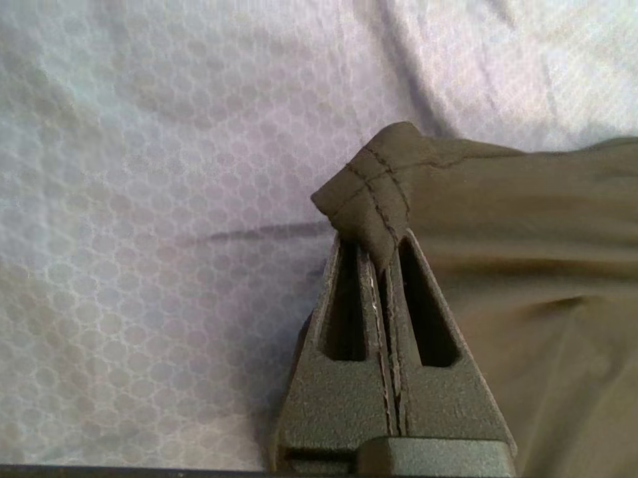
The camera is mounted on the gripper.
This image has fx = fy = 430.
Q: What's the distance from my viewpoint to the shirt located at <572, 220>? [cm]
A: 26.2 cm
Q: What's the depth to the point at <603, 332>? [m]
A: 0.279 m
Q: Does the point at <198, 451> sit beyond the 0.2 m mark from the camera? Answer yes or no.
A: No
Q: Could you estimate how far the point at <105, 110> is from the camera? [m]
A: 0.148 m
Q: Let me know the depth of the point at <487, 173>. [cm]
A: 22.4 cm
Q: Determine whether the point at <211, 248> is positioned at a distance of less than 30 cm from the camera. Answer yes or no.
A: Yes
